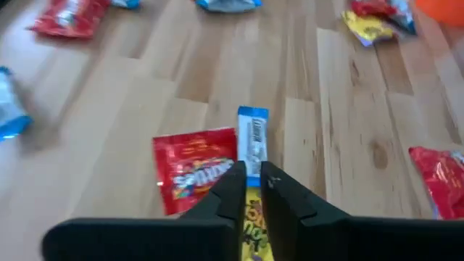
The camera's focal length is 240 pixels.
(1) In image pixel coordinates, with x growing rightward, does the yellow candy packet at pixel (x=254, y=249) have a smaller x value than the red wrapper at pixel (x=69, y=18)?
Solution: No
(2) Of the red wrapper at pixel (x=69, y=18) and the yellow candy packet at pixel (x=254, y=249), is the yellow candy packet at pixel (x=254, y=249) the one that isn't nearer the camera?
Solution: No
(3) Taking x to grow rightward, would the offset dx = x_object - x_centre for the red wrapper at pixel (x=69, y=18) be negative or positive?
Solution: Negative
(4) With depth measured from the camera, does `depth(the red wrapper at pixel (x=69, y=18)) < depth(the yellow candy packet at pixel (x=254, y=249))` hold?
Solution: No
